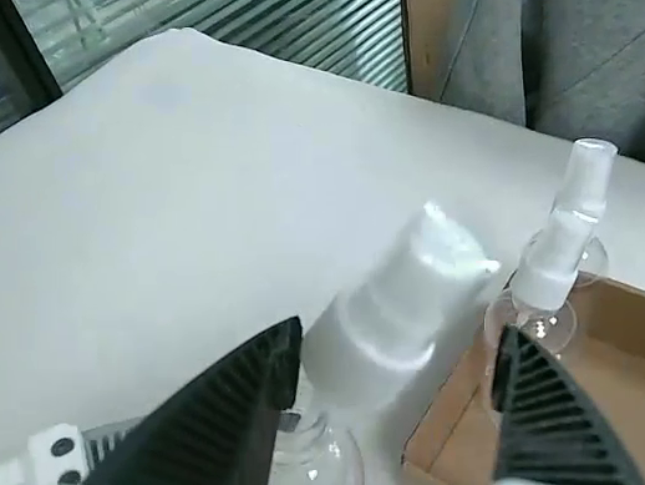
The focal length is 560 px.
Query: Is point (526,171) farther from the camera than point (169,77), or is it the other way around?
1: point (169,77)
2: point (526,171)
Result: 1
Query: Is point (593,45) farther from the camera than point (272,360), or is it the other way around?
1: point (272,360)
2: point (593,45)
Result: 2
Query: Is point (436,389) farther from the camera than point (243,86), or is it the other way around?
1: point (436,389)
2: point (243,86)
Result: 2
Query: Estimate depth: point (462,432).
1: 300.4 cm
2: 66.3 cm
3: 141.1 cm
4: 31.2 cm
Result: 4
